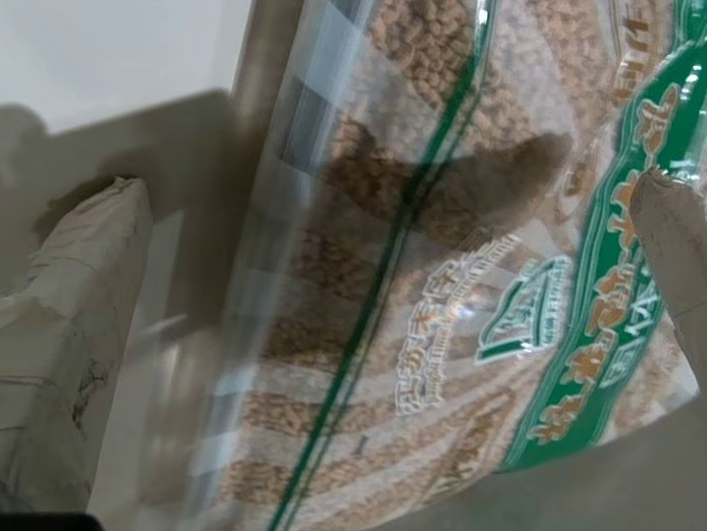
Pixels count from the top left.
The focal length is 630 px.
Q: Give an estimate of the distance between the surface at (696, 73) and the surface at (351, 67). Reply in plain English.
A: About 0.118 meters, straight-line.
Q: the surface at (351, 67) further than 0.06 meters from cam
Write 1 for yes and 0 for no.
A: 1
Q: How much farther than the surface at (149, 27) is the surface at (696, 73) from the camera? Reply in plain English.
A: The surface at (696, 73) is farther by 0.070 meters.
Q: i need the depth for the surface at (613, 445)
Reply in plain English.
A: Depth: 0.302 meters.
